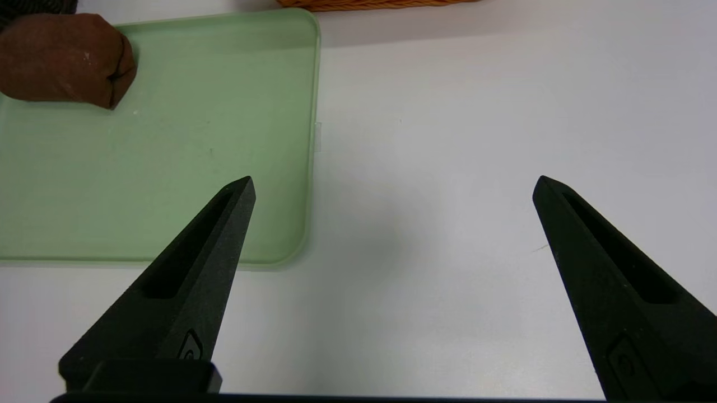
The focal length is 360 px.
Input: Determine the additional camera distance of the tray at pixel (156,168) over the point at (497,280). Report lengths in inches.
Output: Close to 2.8in.
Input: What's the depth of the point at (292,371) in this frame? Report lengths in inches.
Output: I'd estimate 11.6in.
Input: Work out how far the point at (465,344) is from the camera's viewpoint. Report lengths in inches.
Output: Roughly 11.1in from the viewpoint.
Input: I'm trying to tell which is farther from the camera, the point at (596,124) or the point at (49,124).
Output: My answer is the point at (49,124).
